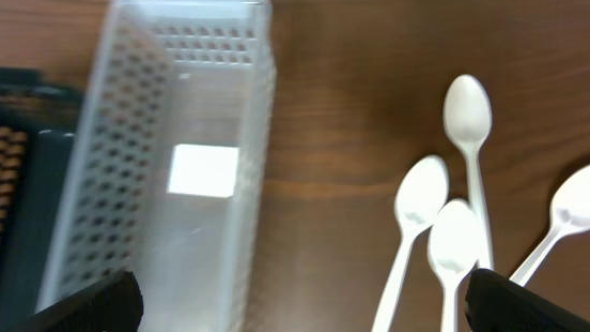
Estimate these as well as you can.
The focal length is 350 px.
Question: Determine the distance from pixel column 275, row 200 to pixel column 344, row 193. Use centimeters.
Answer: 6.1 centimeters

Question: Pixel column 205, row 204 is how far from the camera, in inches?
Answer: 12.2 inches

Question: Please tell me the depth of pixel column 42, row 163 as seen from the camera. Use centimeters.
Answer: 33.1 centimeters

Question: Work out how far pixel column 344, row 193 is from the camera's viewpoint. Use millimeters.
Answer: 298 millimeters

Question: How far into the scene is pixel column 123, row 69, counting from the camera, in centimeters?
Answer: 27.8 centimeters

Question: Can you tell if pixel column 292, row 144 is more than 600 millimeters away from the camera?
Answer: no

